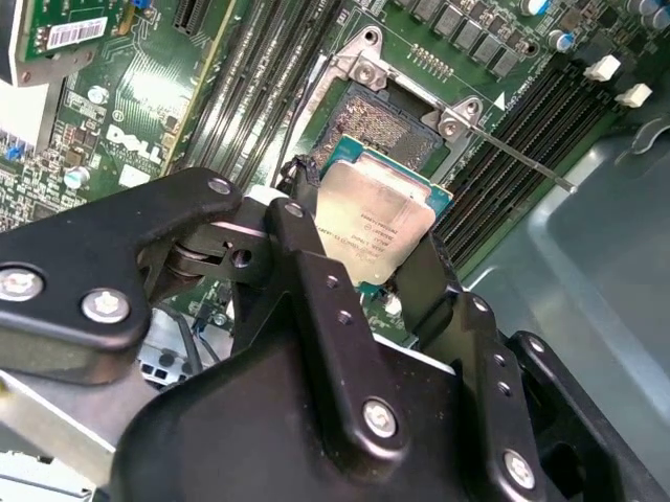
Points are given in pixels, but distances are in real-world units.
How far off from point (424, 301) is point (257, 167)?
0.110 meters

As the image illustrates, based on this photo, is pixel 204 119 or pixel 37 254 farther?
pixel 204 119

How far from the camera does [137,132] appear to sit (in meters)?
0.196

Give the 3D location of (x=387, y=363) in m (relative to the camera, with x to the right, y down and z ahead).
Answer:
(0.011, 0.024, 0.086)

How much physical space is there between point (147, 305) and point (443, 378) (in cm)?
6.3

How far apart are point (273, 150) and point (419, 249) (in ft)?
0.292

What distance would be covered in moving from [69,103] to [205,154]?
64 millimetres

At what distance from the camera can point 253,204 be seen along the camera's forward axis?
119 millimetres

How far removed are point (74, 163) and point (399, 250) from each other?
0.163 m

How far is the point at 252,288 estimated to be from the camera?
0.113 m

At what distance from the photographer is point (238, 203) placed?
110 millimetres

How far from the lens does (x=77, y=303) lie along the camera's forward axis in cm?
6.1

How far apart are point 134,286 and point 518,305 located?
0.597ft

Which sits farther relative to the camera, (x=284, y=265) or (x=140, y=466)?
(x=284, y=265)

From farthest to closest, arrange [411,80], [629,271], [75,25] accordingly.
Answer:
[411,80] > [629,271] > [75,25]

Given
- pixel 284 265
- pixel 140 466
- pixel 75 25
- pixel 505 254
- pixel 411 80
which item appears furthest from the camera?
pixel 505 254

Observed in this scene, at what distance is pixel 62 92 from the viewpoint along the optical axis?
0.608 feet

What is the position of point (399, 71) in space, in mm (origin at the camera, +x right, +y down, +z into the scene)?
(29, -78, 182)

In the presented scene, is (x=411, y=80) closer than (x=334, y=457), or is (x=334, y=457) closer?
(x=334, y=457)

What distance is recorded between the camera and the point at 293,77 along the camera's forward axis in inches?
7.14

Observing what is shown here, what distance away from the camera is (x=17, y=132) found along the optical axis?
0.618ft

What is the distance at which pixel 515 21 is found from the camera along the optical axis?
0.171 meters

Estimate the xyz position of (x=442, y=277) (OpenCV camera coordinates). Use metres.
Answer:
(0.035, 0.010, 0.134)
